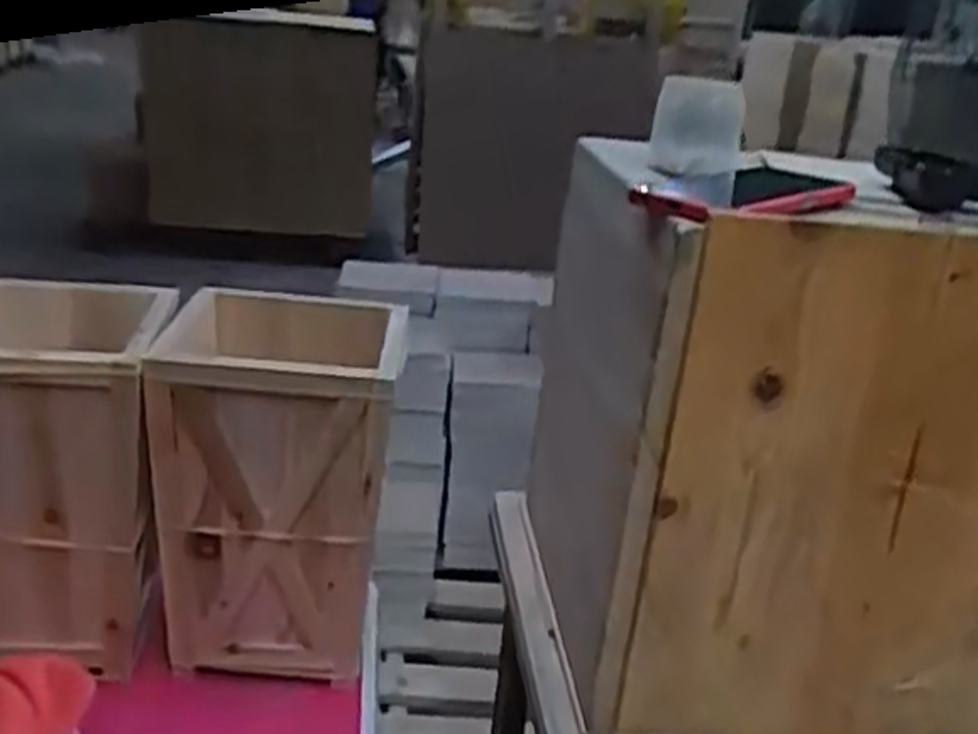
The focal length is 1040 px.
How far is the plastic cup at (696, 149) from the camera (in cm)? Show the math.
Endpoints: (696, 76), (696, 200)
Real size ≈ 8.9 cm
Size in pixels = 200 − 76 = 124 px
Distance = focal length × real size / size in pixels = 1040 × 8.9 / 124 = 74.6 cm
